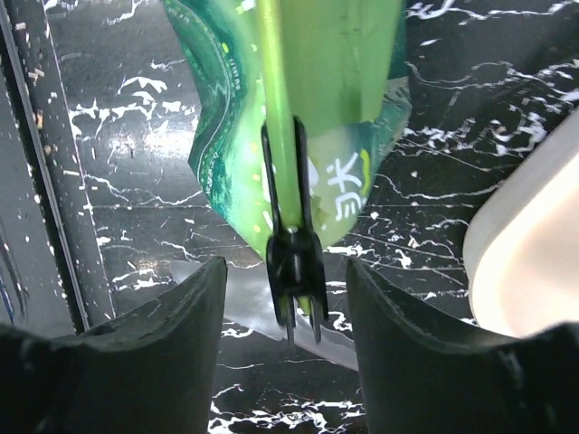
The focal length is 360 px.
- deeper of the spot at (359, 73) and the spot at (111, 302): The spot at (111, 302)
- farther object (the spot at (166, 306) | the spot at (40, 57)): The spot at (40, 57)
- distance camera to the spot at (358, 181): 176 mm
